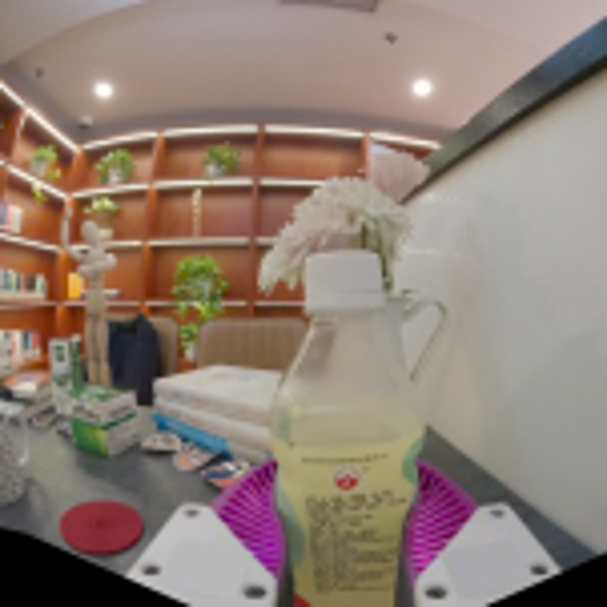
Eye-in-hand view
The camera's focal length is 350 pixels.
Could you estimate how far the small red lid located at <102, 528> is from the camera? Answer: approximately 0.221 m
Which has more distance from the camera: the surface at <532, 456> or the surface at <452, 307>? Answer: the surface at <452, 307>
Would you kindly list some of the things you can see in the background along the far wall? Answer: Wooden shelves, green potted plants, books
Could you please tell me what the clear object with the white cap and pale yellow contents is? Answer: It is a plastic bottle with a pale yellow liquid in it.
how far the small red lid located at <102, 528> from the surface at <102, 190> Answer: approximately 2.762 m
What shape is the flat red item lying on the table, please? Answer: The flat red item is round.
